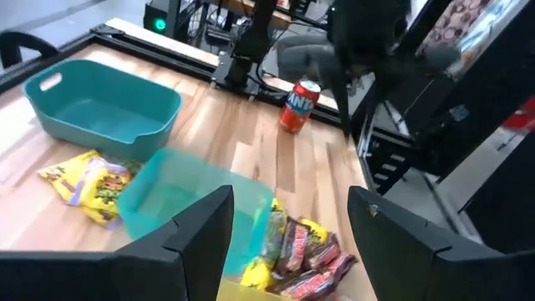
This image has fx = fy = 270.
If paint floods the photo upward from the bottom, does the yellow packet seen at (x=257, y=279) stay clear of it longer than the dark red-brown candy bar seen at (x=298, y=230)?
No
Ranked by vertical place in the image, with rank 1 nearest the top edge, which of the dark red-brown candy bar or the yellow packet seen at (x=257, y=279) has the lower-numbered rank?
The dark red-brown candy bar
